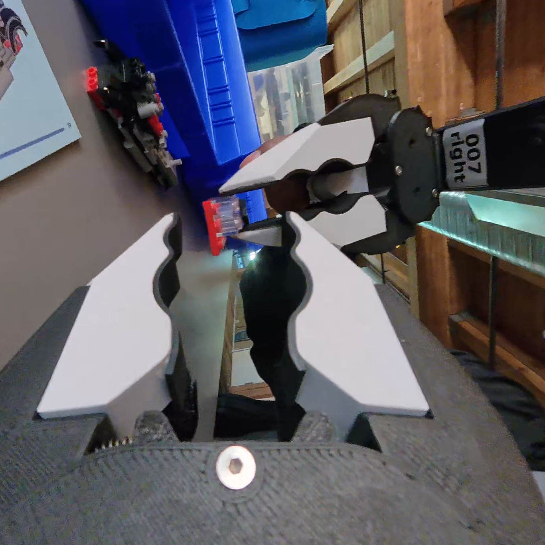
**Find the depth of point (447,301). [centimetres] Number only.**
443.0

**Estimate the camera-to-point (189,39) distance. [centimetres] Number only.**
37.4

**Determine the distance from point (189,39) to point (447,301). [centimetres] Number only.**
469.2

